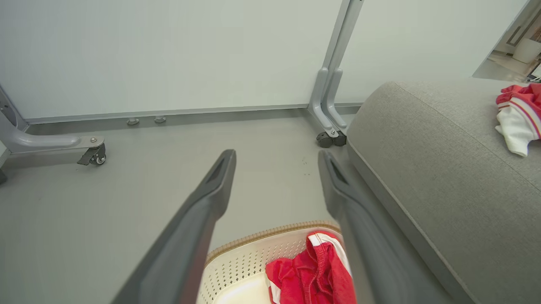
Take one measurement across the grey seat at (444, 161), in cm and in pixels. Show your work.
Real size ≈ 46.5 cm
Endpoints: (444, 82), (444, 286)
Size in pixels = 286 − 82 = 204 px
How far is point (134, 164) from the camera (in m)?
0.60
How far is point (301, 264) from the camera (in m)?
0.41
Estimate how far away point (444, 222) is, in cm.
40.1
